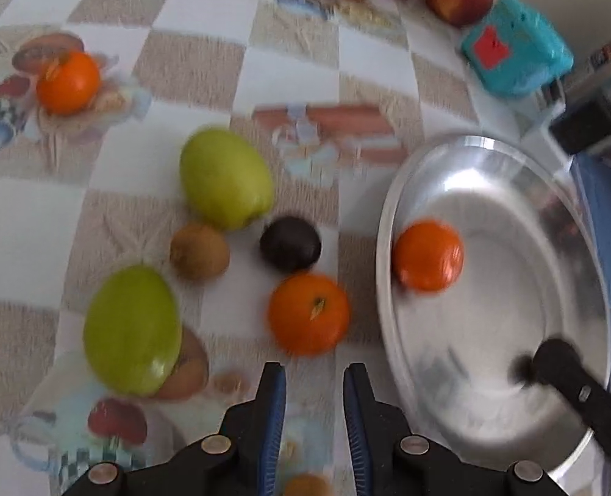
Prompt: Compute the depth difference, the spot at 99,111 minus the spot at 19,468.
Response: Taking the spot at 19,468 as the reference, the spot at 99,111 is farther away by 7.0 cm.

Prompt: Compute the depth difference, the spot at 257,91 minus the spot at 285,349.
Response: Taking the spot at 285,349 as the reference, the spot at 257,91 is farther away by 5.7 cm.

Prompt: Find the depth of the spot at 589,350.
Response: The camera sees the spot at 589,350 at a depth of 22.9 cm.

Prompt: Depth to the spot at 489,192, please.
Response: The depth of the spot at 489,192 is 25.3 cm.

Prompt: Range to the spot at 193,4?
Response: In this image, the depth of the spot at 193,4 is roughly 22.1 cm.

